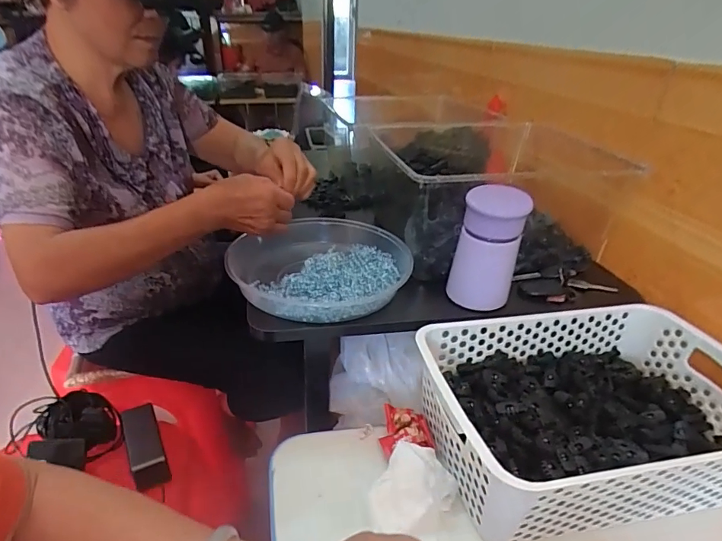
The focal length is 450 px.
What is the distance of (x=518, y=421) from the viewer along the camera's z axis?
42.4 cm

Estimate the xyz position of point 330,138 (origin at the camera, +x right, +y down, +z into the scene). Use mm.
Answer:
(-145, -574, 2042)

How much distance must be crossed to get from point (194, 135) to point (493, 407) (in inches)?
30.03

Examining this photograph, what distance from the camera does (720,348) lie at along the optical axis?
0.50 m

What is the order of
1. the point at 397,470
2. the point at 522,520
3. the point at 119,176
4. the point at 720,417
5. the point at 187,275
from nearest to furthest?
the point at 522,520 < the point at 397,470 < the point at 720,417 < the point at 119,176 < the point at 187,275

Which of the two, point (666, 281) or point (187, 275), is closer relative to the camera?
point (666, 281)

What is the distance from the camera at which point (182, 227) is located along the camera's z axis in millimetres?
553

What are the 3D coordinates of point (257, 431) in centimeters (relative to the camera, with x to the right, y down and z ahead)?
(-28.3, 44.0, 115.4)

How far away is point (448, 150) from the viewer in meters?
0.95

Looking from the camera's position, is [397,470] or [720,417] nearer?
[397,470]

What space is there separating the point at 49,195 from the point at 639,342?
30.20 inches

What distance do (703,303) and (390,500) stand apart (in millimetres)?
455

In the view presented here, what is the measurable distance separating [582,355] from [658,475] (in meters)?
0.20

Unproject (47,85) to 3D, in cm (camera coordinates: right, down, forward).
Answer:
(-47.3, -27.6, 66.5)

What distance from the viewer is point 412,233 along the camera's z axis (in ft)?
2.08

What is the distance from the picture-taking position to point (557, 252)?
0.69 metres

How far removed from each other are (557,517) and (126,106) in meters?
0.85

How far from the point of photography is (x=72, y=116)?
0.68 meters

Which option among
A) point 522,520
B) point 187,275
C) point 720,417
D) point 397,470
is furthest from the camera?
point 187,275

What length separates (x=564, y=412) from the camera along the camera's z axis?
1.545 ft

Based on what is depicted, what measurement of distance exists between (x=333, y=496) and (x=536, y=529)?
18.4cm

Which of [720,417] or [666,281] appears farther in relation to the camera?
[666,281]

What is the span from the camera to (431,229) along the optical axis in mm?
636
